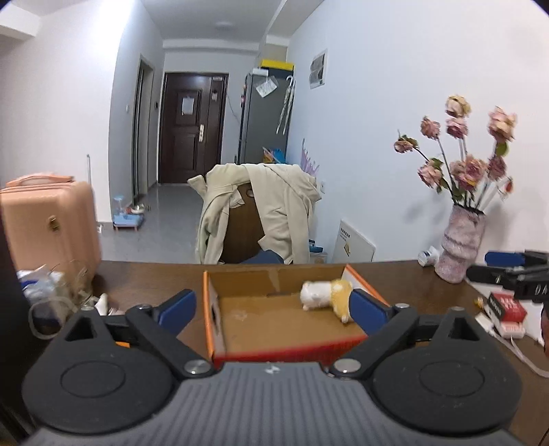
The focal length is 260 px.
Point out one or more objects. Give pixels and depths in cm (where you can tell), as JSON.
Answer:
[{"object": "open cardboard box", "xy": [213, 309]}, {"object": "red packet", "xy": [508, 305]}, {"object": "beige coat", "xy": [261, 213], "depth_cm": 115.3}, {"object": "pink suitcase", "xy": [48, 226]}]

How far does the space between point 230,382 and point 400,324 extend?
62 millimetres

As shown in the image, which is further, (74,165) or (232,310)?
(74,165)

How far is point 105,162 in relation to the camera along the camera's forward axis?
2170mm

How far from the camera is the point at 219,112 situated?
13.741 ft

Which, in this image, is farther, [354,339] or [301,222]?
[301,222]

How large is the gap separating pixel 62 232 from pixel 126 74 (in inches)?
111.12

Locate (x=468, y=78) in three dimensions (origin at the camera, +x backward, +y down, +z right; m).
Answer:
(-0.597, -0.543, 0.702)

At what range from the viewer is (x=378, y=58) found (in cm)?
112.3

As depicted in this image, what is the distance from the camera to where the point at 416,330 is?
0.267 ft

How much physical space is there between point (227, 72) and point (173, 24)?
4.691 feet

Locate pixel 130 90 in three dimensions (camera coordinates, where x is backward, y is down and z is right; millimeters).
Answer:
(-2432, -1689, -1744)

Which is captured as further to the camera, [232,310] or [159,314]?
[232,310]

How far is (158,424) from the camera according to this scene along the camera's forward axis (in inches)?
1.41

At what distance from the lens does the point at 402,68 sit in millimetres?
953

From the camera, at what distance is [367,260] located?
1329 mm

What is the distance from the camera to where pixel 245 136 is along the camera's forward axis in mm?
2862

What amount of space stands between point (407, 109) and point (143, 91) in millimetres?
3769
